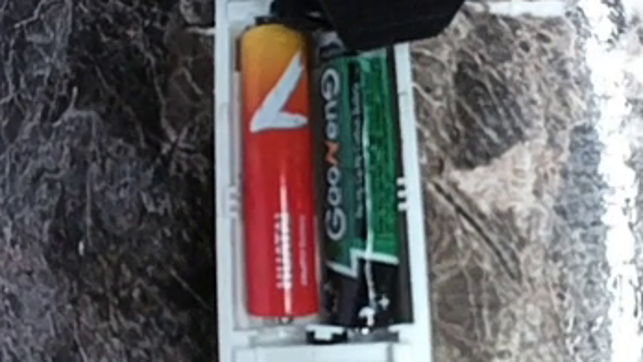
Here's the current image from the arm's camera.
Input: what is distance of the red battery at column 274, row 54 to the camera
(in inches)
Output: About 3.6 in.
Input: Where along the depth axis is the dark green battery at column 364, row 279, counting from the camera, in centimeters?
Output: I'd say 8.4 cm.
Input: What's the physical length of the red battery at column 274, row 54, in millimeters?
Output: Estimated 42 mm.
